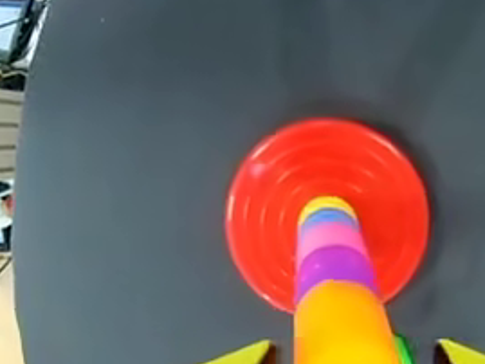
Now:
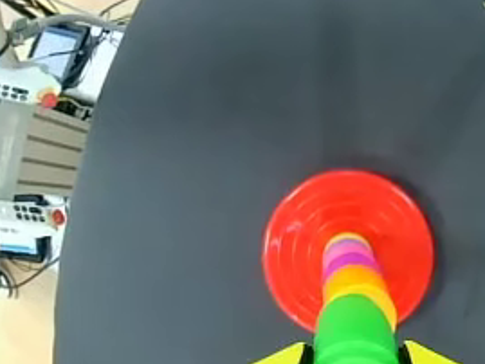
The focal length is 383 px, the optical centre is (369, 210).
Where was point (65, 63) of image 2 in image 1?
[11, 35]
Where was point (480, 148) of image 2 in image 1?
[476, 87]
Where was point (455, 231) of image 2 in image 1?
[451, 184]
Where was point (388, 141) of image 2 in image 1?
[367, 82]
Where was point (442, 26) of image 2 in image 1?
out of view
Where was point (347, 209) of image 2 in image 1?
[324, 167]
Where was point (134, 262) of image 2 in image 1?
[88, 250]
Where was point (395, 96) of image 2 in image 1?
[373, 28]
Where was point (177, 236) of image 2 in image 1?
[130, 216]
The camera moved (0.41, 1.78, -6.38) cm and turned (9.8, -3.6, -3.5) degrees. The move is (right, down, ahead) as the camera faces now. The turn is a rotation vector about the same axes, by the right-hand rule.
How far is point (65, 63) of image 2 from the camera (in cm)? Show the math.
Match in image 1: (11, 35)
Lens distortion: too large to triangulate
Estimated depth ≈ 72.9 cm
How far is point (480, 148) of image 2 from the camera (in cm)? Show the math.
Match in image 1: (476, 87)
Lens distortion: too large to triangulate
Estimated depth ≈ 40.2 cm
